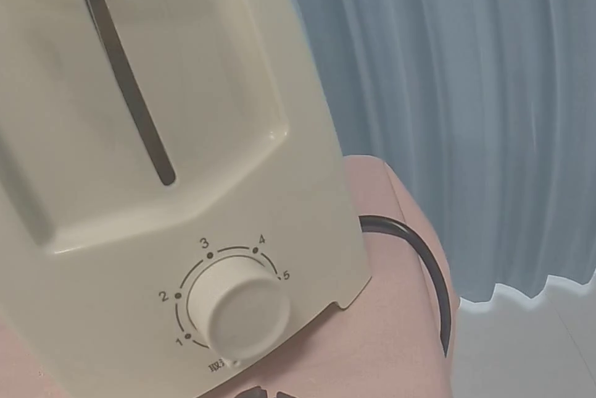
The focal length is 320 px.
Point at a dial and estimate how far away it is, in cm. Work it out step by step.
Position in the image: (237, 301)
Edges: (204, 337), (274, 275)
Apparent size = sqrt((274 - 204)^2 + (337 - 275)^2) = 94 px
Actual size ≈ 2.6 cm
Depth = focal length * actual size / apparent size = 320 * 2.6 / 94 = 8.9 cm
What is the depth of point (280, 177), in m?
0.098
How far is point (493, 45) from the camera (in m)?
0.558
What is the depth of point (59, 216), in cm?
7.2
